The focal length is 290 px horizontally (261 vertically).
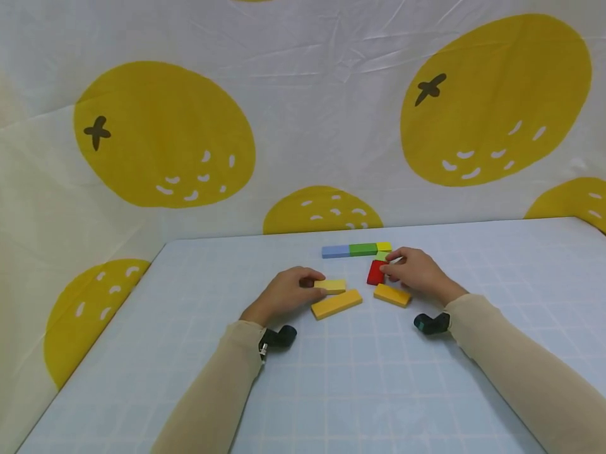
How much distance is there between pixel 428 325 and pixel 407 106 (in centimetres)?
43.0

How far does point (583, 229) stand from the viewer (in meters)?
0.614

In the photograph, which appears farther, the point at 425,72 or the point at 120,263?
the point at 120,263

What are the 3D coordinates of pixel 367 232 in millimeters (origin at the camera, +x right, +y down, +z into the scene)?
(158, 14, 701)

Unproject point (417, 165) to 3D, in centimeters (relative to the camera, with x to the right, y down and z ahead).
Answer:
(24.3, -14.5, 60.8)

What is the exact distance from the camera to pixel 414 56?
0.479m

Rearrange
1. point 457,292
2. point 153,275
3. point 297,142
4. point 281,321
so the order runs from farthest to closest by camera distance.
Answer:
1. point 153,275
2. point 297,142
3. point 281,321
4. point 457,292

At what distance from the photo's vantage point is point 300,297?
50.8 centimetres

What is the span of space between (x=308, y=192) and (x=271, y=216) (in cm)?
12.1

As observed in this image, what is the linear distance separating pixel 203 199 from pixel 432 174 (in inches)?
20.63

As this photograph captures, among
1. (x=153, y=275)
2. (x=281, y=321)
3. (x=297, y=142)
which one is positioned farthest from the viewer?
(x=153, y=275)

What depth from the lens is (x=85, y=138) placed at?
1.718 ft

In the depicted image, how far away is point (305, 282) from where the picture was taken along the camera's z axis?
57.2cm

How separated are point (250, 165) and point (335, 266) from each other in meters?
0.302

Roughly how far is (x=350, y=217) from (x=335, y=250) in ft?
0.397

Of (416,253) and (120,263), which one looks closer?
(416,253)

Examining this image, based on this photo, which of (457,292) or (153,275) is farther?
(153,275)

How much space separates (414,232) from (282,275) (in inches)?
13.87

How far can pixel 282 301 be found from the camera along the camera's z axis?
1.575 ft

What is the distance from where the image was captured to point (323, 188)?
26.38 inches

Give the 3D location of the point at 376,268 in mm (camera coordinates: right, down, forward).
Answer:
(148, 94, 582)

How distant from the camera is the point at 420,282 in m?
0.477

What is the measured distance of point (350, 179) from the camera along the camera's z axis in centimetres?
64.4
